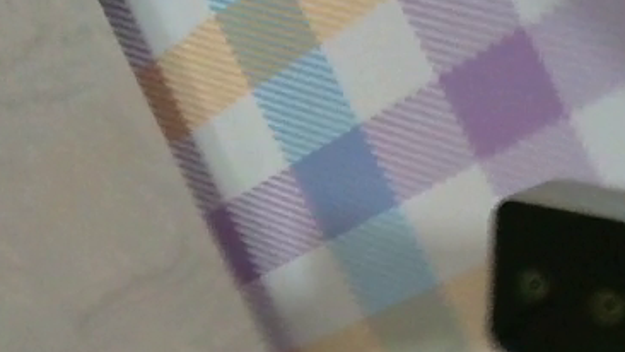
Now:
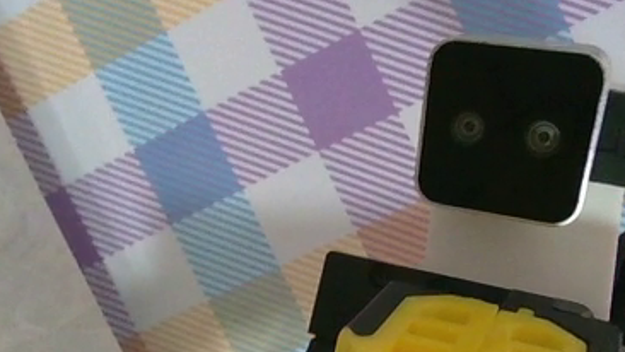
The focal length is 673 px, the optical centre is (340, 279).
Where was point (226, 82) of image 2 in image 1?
[380, 95]
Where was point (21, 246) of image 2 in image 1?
[182, 271]
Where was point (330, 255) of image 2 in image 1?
moved
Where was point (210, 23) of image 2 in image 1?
[364, 33]
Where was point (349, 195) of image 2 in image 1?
hidden
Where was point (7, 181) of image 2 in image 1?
[170, 207]
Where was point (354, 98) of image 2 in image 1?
[518, 103]
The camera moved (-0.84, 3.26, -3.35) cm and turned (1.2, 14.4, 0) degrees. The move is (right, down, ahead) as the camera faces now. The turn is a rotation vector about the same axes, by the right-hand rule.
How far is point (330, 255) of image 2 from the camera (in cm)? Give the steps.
Match in image 1: it moved, so can't triangulate
Estimated depth ≈ 18.0 cm
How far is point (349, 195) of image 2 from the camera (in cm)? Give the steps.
Match in image 1: hidden, so can't triangulate
Estimated depth ≈ 67.9 cm
